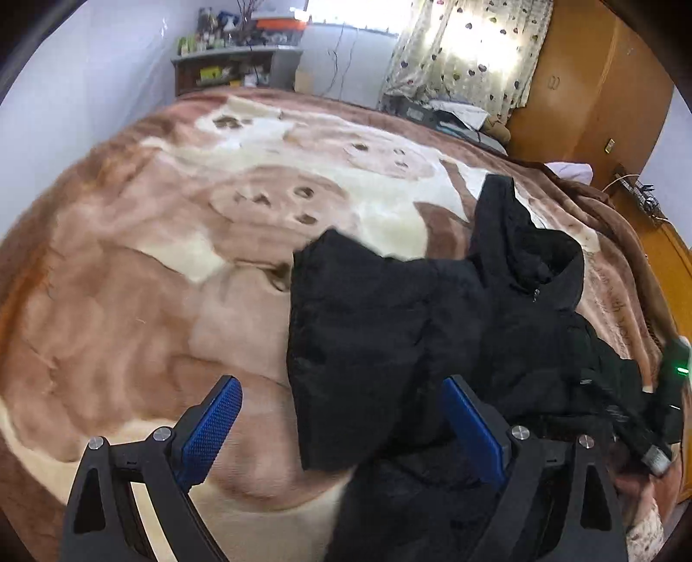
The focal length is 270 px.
- true distance pixel (325, 505) to pixel (128, 348) (centimeters): 25.3
- camera depth of pixel (359, 96) (centimeters): 142.6
- depth at pixel (128, 348) (centimeters): 21.5
- pixel (325, 505) depth from viewpoint (centimeters): 19.0
- shallower of pixel (229, 314) and pixel (507, 195): pixel (229, 314)
- true distance pixel (234, 206) to pixel (507, 195) (centimeters): 42.5
